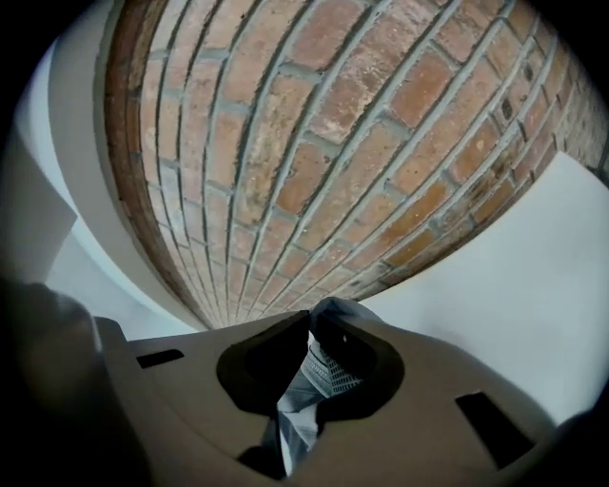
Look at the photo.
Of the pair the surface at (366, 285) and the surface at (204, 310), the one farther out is the surface at (204, 310).
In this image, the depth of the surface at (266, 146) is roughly 16 centimeters.
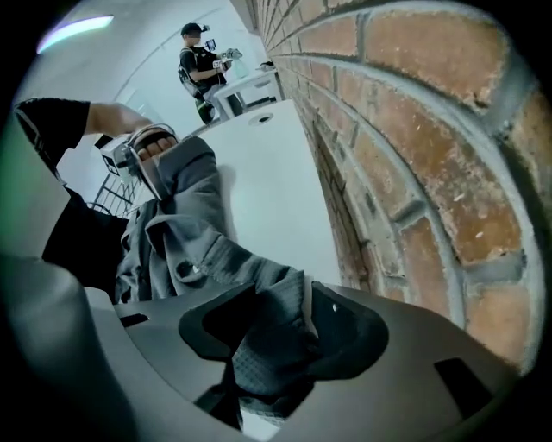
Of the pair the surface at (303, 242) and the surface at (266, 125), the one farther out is the surface at (266, 125).
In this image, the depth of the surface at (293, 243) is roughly 14 centimeters.
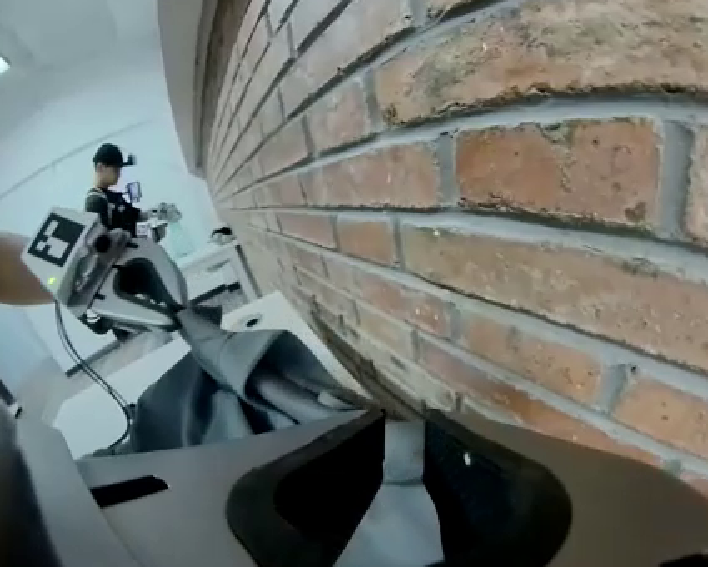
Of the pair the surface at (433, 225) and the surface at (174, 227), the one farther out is the surface at (174, 227).
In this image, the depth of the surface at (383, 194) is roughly 20 centimeters.
